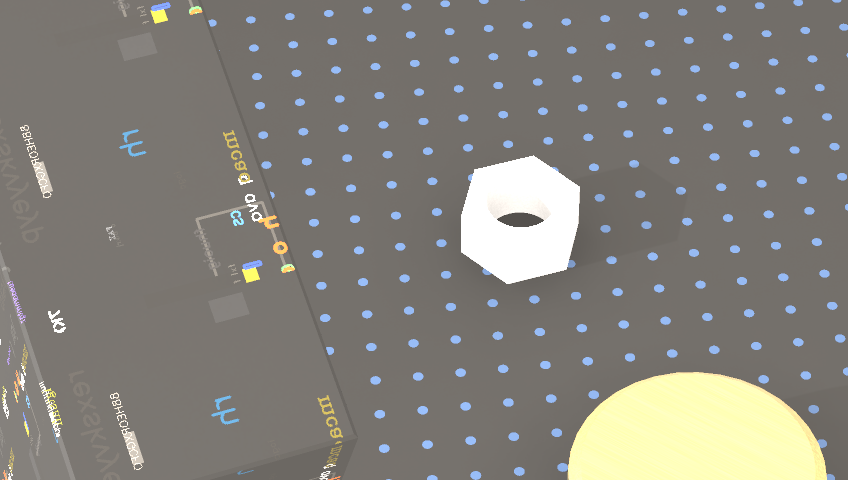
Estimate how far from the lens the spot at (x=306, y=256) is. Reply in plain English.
Looks like 123 cm.
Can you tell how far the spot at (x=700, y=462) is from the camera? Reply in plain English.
It's about 112 cm away.
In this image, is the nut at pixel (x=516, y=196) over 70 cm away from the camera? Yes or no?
Yes.
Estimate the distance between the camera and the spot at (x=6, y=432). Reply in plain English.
74 cm from the camera.
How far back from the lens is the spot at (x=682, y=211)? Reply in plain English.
About 124 cm from the camera.
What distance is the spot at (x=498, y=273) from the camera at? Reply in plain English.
Around 122 cm.
